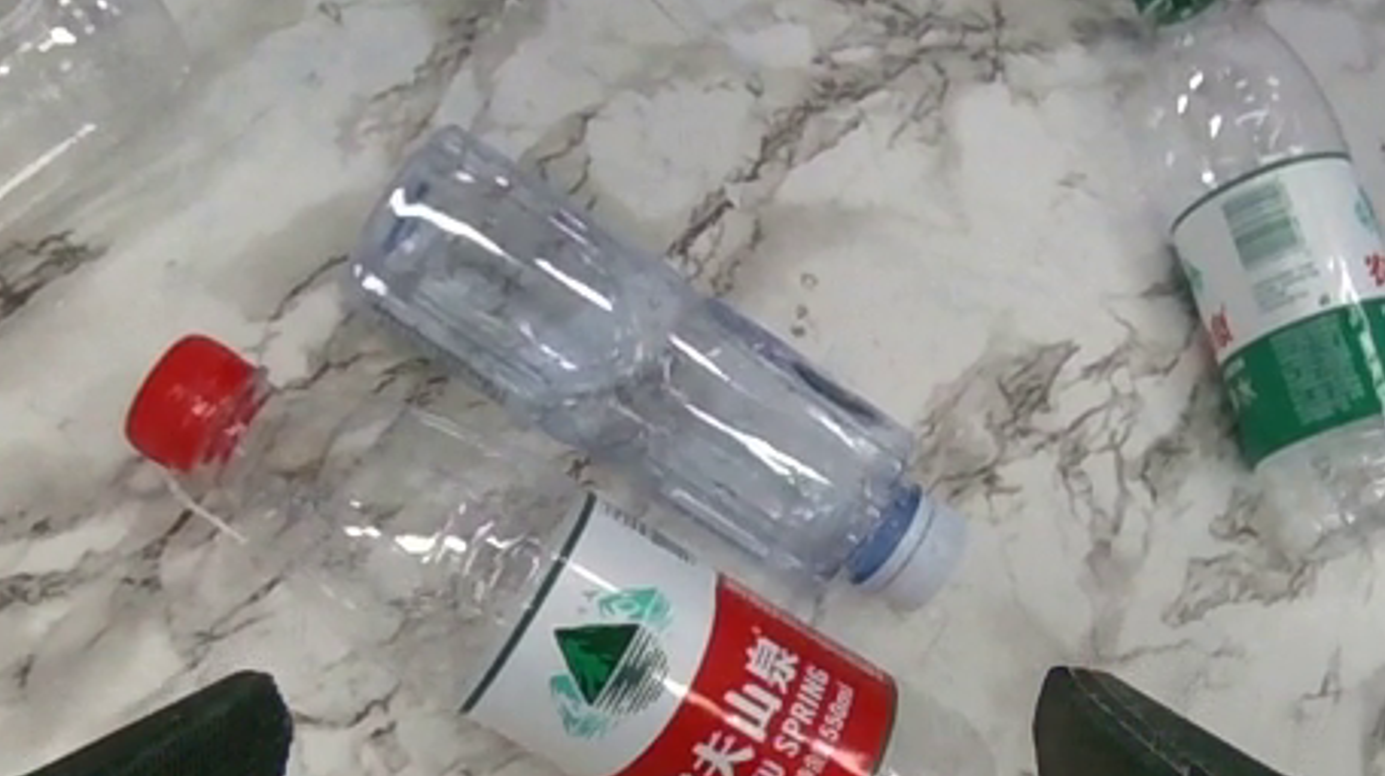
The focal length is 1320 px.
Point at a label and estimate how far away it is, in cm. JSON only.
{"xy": [1286, 260], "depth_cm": 43.4}
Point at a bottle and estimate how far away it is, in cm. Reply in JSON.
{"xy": [616, 357], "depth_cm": 34.9}
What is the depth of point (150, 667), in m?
0.323
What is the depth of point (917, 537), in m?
0.361
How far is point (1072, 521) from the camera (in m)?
0.437
